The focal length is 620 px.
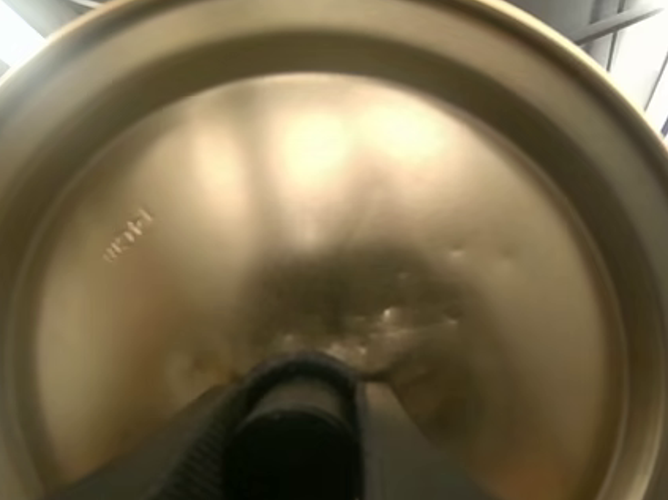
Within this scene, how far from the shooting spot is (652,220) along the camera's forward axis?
121mm

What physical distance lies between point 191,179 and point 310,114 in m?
0.029

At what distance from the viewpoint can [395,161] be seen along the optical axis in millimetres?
131

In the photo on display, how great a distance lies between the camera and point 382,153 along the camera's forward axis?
0.429ft

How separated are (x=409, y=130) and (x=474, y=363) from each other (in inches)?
2.06

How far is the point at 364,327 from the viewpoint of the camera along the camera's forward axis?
13.5 centimetres

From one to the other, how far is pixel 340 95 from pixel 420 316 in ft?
0.165

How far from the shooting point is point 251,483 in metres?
0.108

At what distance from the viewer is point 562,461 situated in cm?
13.4

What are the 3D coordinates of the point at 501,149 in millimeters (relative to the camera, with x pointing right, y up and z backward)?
(35, 21, -128)

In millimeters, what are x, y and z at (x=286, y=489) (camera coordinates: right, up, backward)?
(-8, -42, -108)

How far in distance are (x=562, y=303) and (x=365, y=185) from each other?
0.164ft

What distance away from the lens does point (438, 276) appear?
132 mm

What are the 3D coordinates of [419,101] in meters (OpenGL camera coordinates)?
(0.018, 0.031, -0.129)

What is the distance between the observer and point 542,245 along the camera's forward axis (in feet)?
0.425

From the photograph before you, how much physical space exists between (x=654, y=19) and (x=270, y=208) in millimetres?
2435

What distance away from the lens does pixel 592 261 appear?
5.08 inches

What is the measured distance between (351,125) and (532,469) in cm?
8.7
